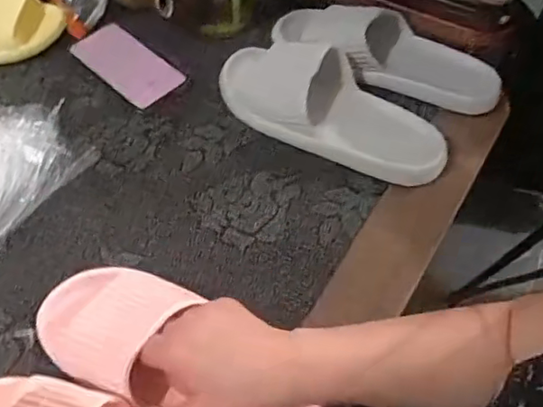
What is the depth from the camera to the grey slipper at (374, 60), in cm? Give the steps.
Opposite edges: (291, 11), (495, 106)
Real size across the line of sight ≈ 26.4 cm
Size in the image = √((495 − 291)² + (106 − 11)²) = 225 px
Focal length ≈ 590 px
Distance from the camera = focal length × real size ÷ size in the image = 590 × 26.4 ÷ 225 = 69.2 cm
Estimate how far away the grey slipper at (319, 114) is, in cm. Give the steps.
Opposite edges: (224, 62), (447, 150)
Real size across the line of sight ≈ 26.2 cm
Size in the image = √((447 − 224)² + (150 − 62)²) = 240 px
Distance from the camera = focal length × real size ÷ size in the image = 590 × 26.2 ÷ 240 = 64.4 cm
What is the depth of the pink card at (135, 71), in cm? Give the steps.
Opposite edges: (87, 36), (165, 95)
Real size across the line of sight ≈ 12.1 cm
Size in the image = √((165 − 87)² + (95 − 36)²) = 98 px
Distance from the camera = focal length × real size ÷ size in the image = 590 × 12.1 ÷ 98 = 72.8 cm
